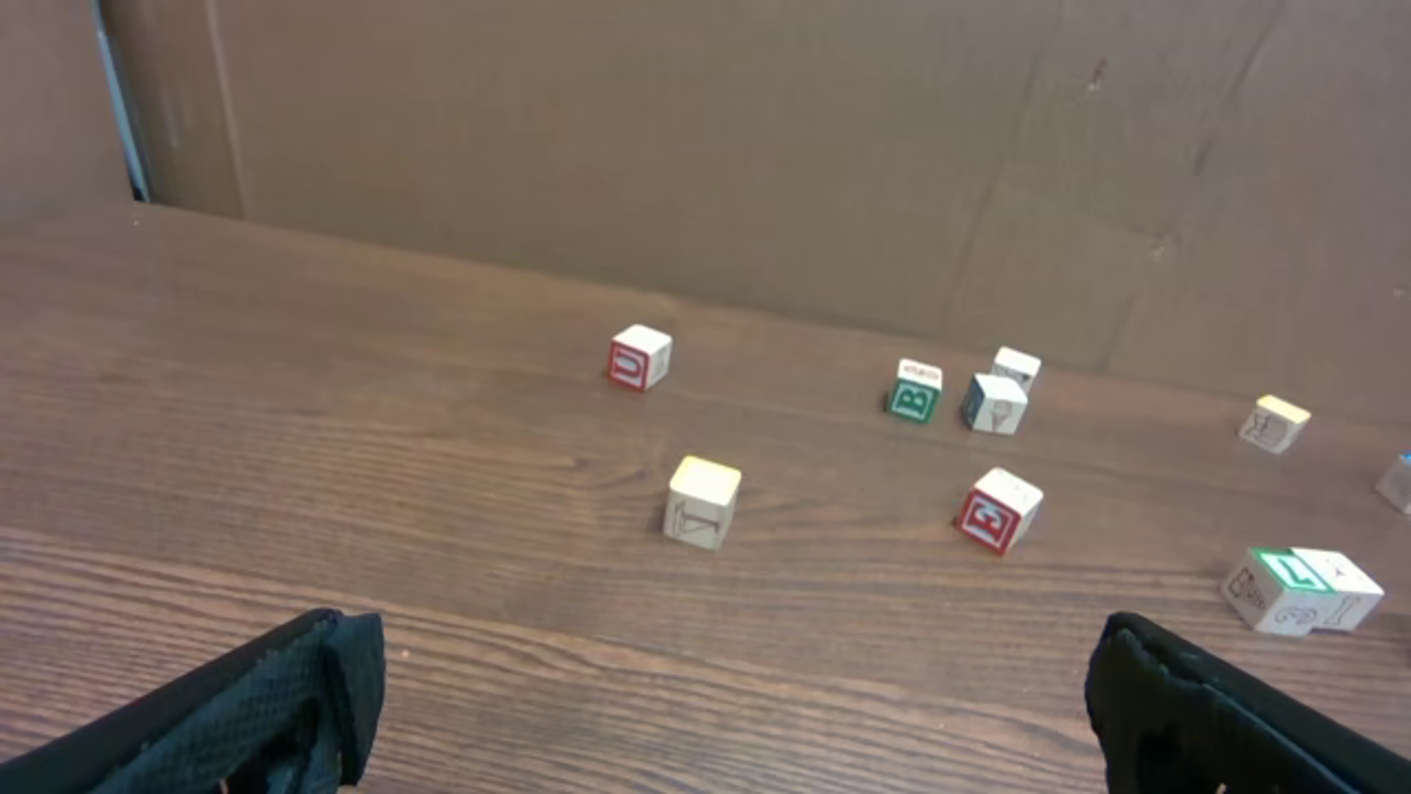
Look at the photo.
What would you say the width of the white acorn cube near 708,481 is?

Approx. 3.1 cm.

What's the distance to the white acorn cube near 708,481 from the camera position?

Approx. 35.2 cm.

